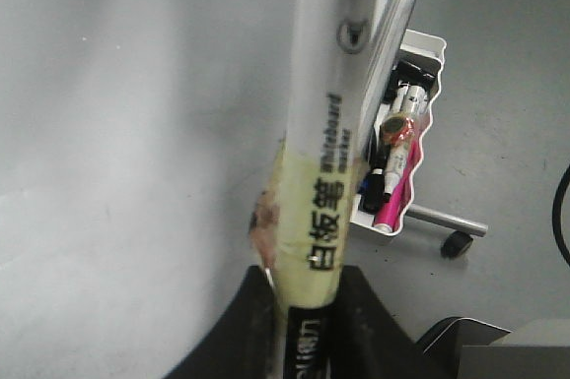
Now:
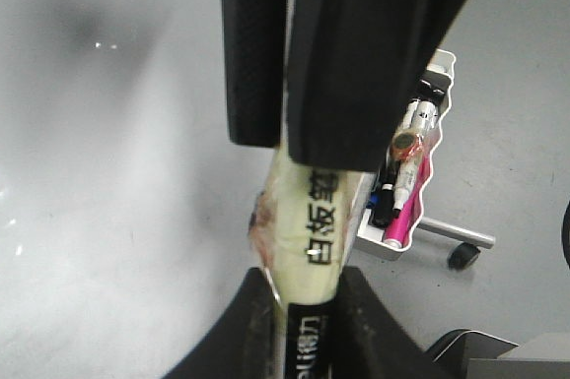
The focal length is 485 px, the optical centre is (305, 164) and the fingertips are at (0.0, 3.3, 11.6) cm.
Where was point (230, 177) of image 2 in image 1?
[214, 154]
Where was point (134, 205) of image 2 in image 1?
[110, 180]
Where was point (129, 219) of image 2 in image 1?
[104, 194]
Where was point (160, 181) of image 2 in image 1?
[137, 156]
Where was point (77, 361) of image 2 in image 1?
[51, 340]
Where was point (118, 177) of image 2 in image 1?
[93, 151]
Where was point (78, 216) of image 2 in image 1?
[50, 190]
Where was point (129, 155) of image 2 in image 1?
[104, 128]
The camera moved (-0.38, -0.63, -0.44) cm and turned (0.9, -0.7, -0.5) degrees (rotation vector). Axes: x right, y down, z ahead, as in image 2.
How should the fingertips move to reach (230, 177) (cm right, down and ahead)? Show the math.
Match in image 1: (214, 154)
Lens distortion: small
Without the rotation = (214, 154) rotated by (-0.9, 0.7, 0.5) degrees = (220, 161)
Parallax in y = 161 - 177 = -16 px
Pixels from centre = 161 - 164 = -3 px
Depth = (focal length * move down - pixels from centre * move ahead) / parallax = (485 * (-0.63) - (-3) * (-0.44)) / (-16) = (-305.55 - 1.32) / (-16) = -306.87 / (-16) = 19.2 cm
Right of the camera = (x - centre x) * depth / focal length = (230 - 305) * 19.2 / 485 = -3.0 cm
Down from the camera = (y - centre y) * depth / focal length = (177 - 164) * 19.2 / 485 = 0.5 cm
From the fingertips = (right, down, depth) - fingertips = (-3.0, 0.5, 19.2) - (0.0, 3.3, 11.6) = (-3.0, -2.8, 7.6) cm
Would the fingertips close on that exact spot? no
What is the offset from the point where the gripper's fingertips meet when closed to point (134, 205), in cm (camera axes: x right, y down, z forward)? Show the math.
Match in image 1: (110, 180)
Lens distortion: small
Without the rotation = (110, 180) rotated by (-0.9, 0.7, 0.5) degrees = (117, 186)
Parallax in y = 186 - 205 = -19 px
Pixels from centre = 186 - 164 = 22 px
Depth = (focal length * move down - pixels from centre * move ahead) / parallax = (485 * (-0.63) - 22 * (-0.44)) / (-19) = (-305.55 - (-9.68)) / (-19) = -295.87 / (-19) = 15.6 cm
Right of the camera = (x - centre x) * depth / focal length = (134 - 305) * 15.6 / 485 = -5.5 cm
Down from the camera = (y - centre y) * depth / focal length = (205 - 164) * 15.6 / 485 = 1.3 cm
From the fingertips = (right, down, depth) - fingertips = (-5.5, 1.3, 15.6) - (0.0, 3.3, 11.6) = (-5.5, -2.0, 4.0) cm
Would the fingertips close on that exact spot? no
